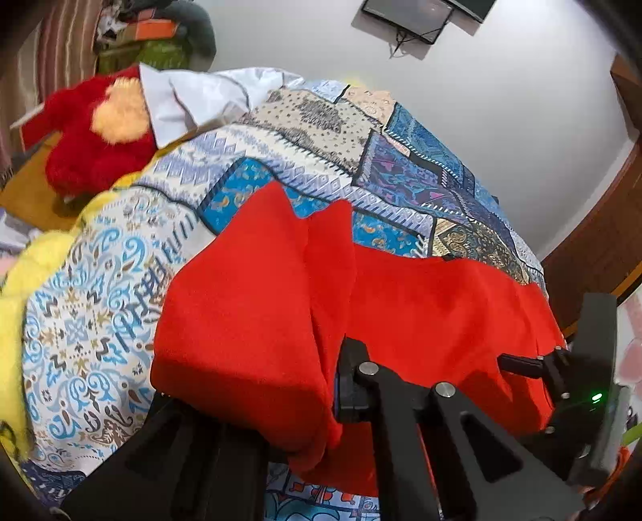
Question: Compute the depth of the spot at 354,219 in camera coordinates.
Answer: Around 29.2 cm

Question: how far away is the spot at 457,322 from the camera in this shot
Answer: Around 20.4 cm

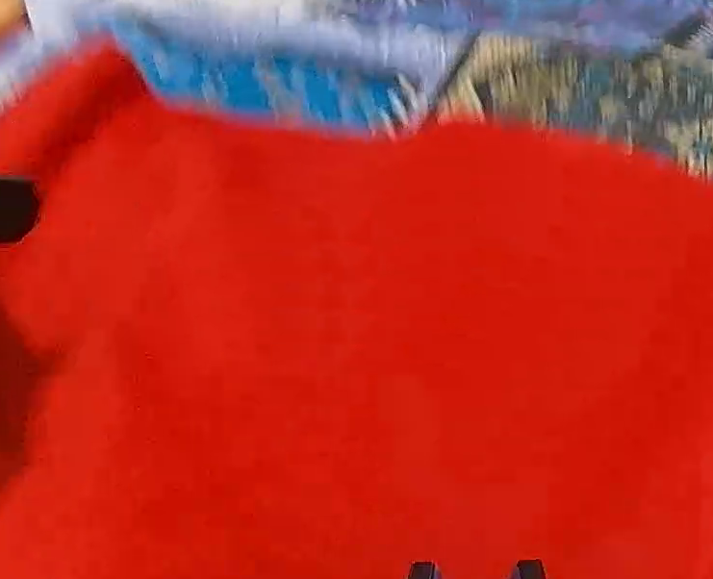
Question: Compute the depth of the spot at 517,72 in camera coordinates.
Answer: Around 25.4 cm

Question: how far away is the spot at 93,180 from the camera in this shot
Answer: Around 23.8 cm

